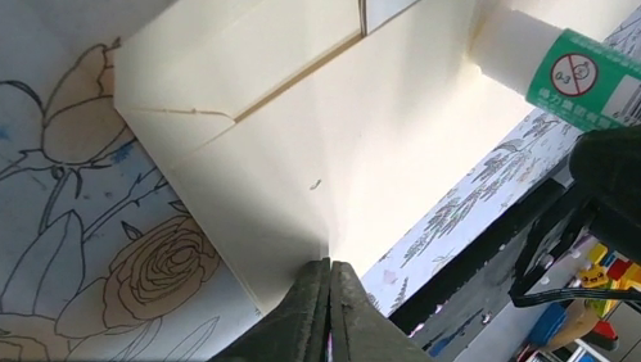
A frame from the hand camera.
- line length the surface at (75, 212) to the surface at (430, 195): 12.1 centimeters.
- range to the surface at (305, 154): 11.6 centimeters.
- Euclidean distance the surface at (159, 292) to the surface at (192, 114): 3.9 centimeters.
